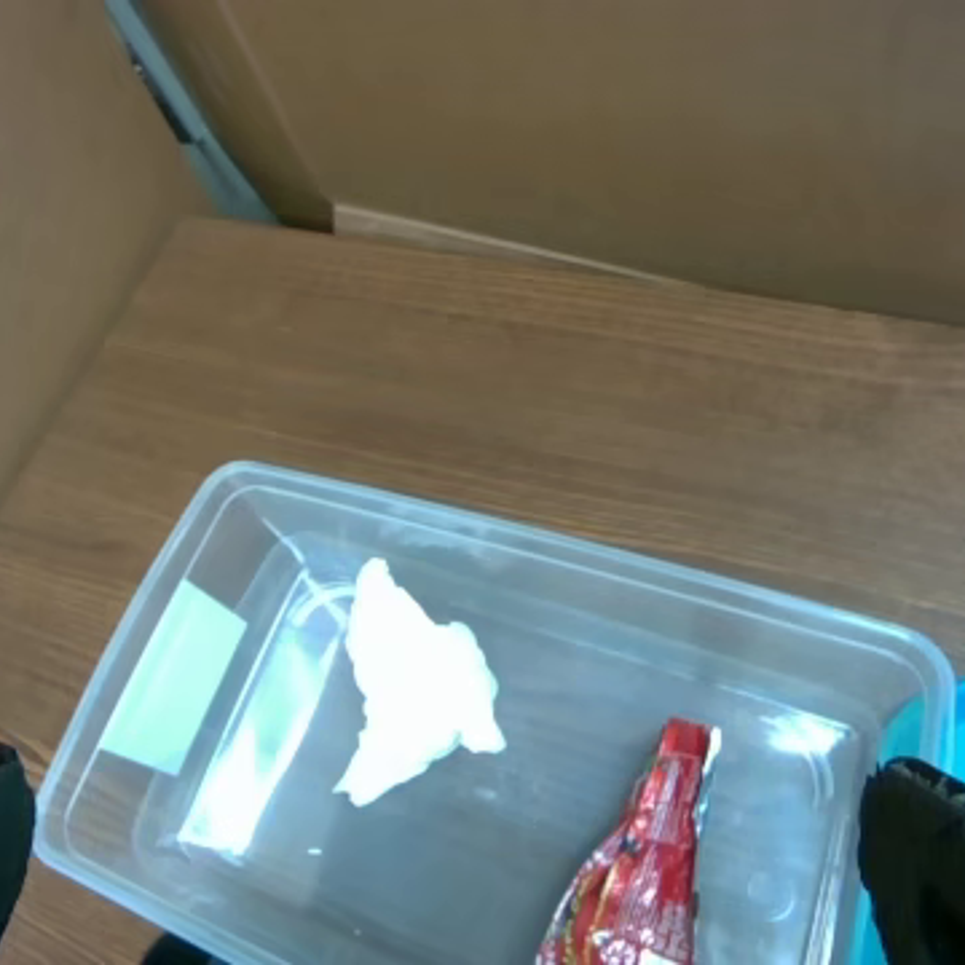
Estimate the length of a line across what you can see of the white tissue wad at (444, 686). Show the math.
Actual size ~ 6.4 cm
Edge pixels: (356, 681), (496, 690)
Apparent size = sqrt((496 - 356)**2 + (690 - 681)**2) = 140 px
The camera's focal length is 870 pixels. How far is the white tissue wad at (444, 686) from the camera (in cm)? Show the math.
Depth = focal length * actual size / apparent size = 870 * 6.4 / 140 = 39.8 cm
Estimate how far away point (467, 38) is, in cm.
46.4
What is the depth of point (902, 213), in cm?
43.3
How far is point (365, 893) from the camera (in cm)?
40.0
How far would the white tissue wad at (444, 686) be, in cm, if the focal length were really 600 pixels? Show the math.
Depth = focal length * actual size / apparent size = 600 * 6.4 / 140 = 27.4 cm
